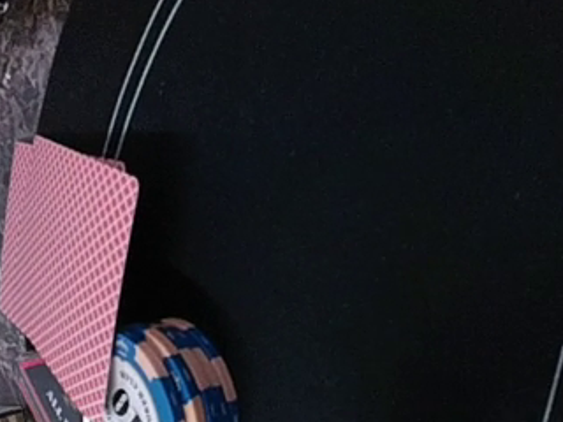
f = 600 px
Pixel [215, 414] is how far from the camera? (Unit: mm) Roughly 127 mm.
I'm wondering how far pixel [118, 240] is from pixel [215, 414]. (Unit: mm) roughly 44 mm
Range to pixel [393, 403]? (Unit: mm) Depth: 104 mm.
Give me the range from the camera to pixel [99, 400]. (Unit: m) It's roughly 0.137 m from the lens.
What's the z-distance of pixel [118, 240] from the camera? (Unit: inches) The depth is 5.3 in.
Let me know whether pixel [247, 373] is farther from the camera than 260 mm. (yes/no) No.
